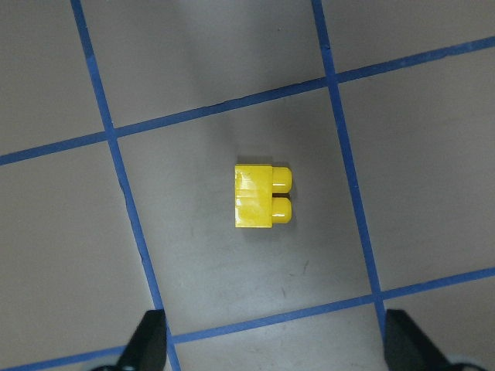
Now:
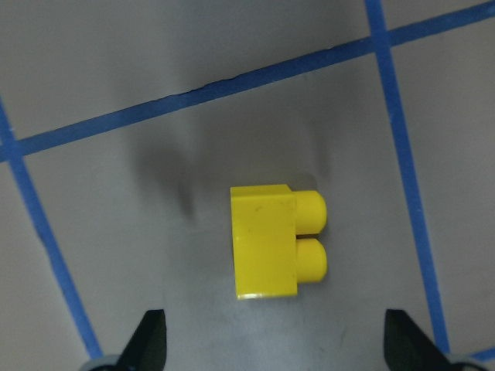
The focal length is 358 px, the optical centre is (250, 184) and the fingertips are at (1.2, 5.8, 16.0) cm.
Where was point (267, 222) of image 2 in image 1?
[255, 181]
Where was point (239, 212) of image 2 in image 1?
[238, 176]
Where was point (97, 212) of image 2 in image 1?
[156, 174]
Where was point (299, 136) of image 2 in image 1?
[280, 135]
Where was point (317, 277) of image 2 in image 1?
[285, 219]
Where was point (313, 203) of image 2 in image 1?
[284, 173]
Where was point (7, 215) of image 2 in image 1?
[103, 173]
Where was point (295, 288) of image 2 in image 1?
[271, 224]
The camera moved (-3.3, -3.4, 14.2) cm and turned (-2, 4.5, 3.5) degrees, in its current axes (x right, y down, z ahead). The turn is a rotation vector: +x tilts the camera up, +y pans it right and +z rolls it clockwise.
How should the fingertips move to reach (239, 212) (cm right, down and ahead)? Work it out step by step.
In image 1: (238, 176)
Lens distortion: small
Without the rotation = (238, 176) rotated by (2, -4.5, -3.5) degrees = (209, 165)
Shift in y = 165 - 212 = -47 px
Pixels from centre = 165 - 184 = -19 px
Depth = (focal length × move down - pixels from centre × move ahead) / shift = (358 × (-3.4) - (-19) × 14.2) / (-47) = (-1217.2 - (-269.8)) / (-47) = -947.4 / (-47) = 20.2 cm
Right of the camera = (x - centre x) × depth / focal length = (239 - 250) × 20.2 / 358 = -0.6 cm
Down from the camera = (y - centre y) × depth / focal length = (212 - 184) × 20.2 / 358 = 1.6 cm
From the fingertips = (right, down, depth) - fingertips = (-0.6, 1.6, 20.2) - (1.2, 5.8, 16.0) = (-1.8, -4.2, 4.2) cm
Would closing now pinch that exact spot? no
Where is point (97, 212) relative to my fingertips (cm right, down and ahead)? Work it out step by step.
In image 1: (156, 174)
Lens distortion: small
Without the rotation = (156, 174) rotated by (2, -4.5, -3.5) degrees = (124, 168)
Shift in y = 168 - 212 = -44 px
Pixels from centre = 168 - 184 = -16 px
Depth = (focal length × move down - pixels from centre × move ahead) / shift = (358 × (-3.4) - (-16) × 14.2) / (-44) = (-1217.2 - (-227.2)) / (-44) = -990 / (-44) = 22.5 cm
Right of the camera = (x - centre x) × depth / focal length = (97 - 250) × 22.5 / 358 = -9.6 cm
Down from the camera = (y - centre y) × depth / focal length = (212 - 184) × 22.5 / 358 = 1.8 cm
From the fingertips = (right, down, depth) - fingertips = (-9.6, 1.8, 22.5) - (1.2, 5.8, 16.0) = (-10.8, -4.0, 6.5) cm
Would closing now pinch that exact spot? no
